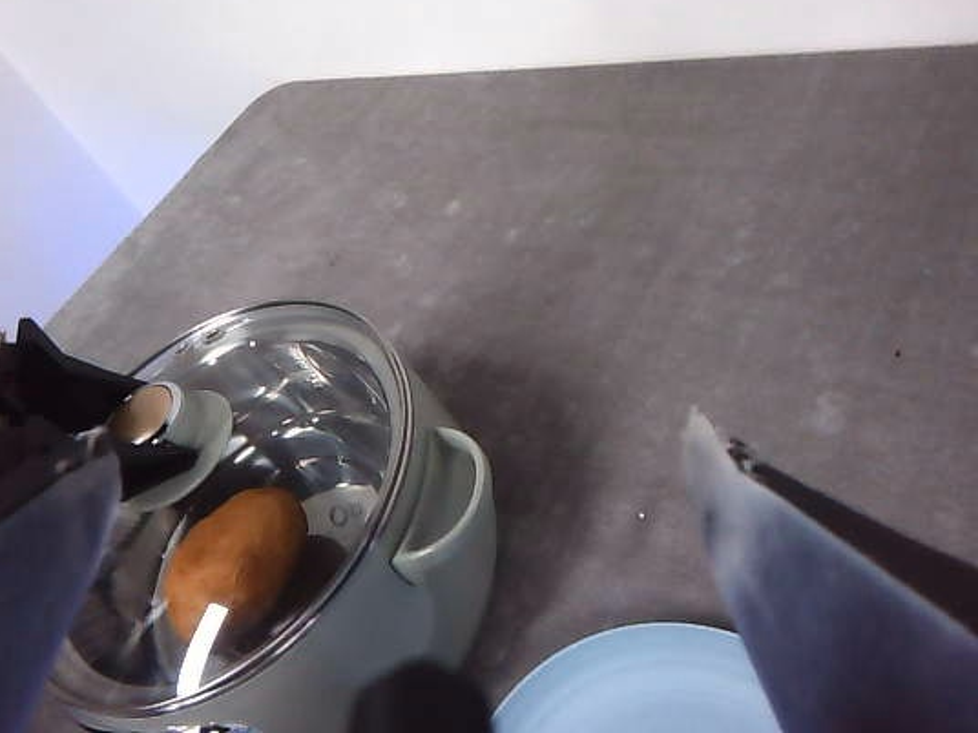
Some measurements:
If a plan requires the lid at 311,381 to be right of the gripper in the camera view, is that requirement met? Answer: No.
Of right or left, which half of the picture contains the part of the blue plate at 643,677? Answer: Right.
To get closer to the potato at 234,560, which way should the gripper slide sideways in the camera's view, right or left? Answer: Left.
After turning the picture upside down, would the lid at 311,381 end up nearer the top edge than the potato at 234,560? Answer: No.
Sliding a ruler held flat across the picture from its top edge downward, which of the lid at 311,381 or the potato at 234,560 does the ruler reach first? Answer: The lid.
